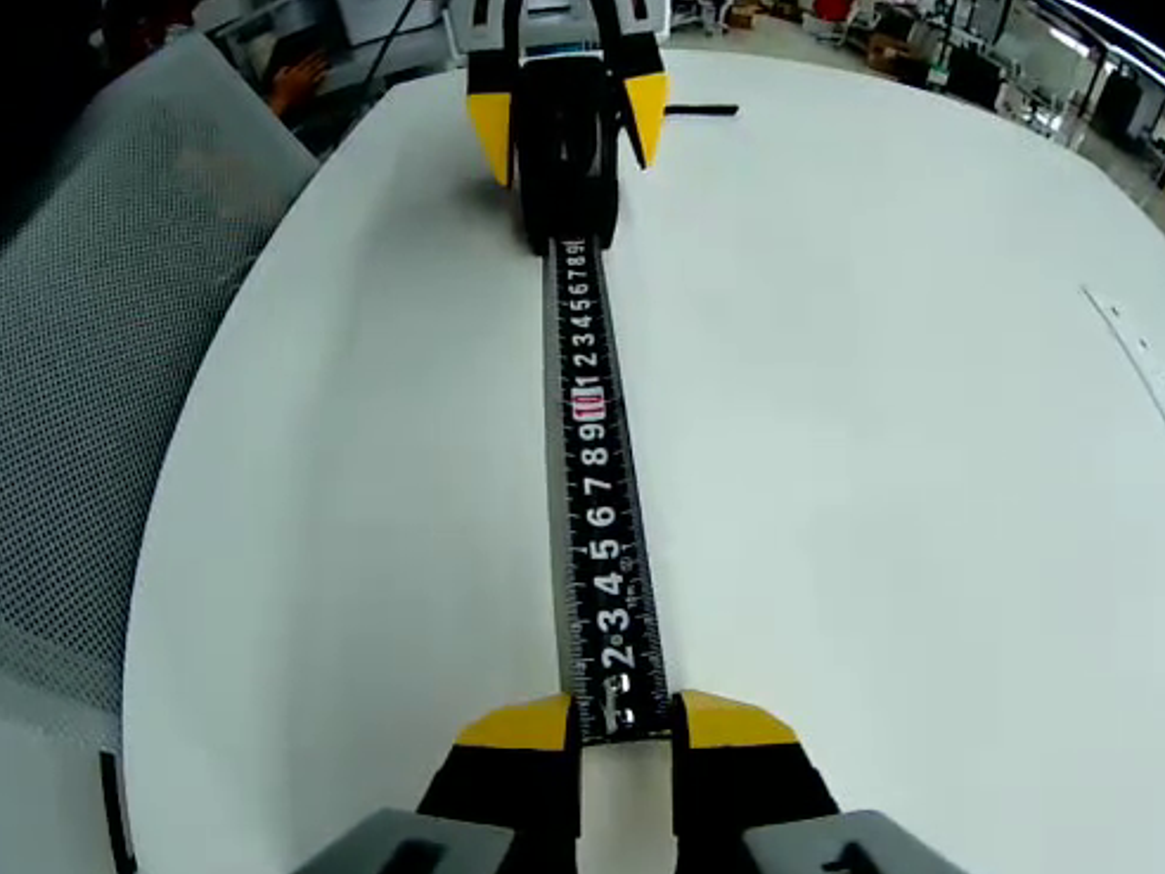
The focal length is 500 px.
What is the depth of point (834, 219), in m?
0.241
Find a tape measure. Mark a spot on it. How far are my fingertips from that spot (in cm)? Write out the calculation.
Where the fingertips would meet: at (645, 691), depth ≈ 12.5 cm
Tape measure: at (609, 645), depth ≈ 12.3 cm
Forward = object depth − fingertip depth = 12.3 − 12.5 = -0.2 cm
Right of the fingertips ≈ -0.9 cm
Down from the fingertips ≈ -1.5 cm
Distance = √(forward² + right² + down²) = √((-0.2)² + (-0.9)² + (-1.5)²) = 1.8 cm
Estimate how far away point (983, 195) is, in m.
0.290
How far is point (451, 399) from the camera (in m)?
0.174
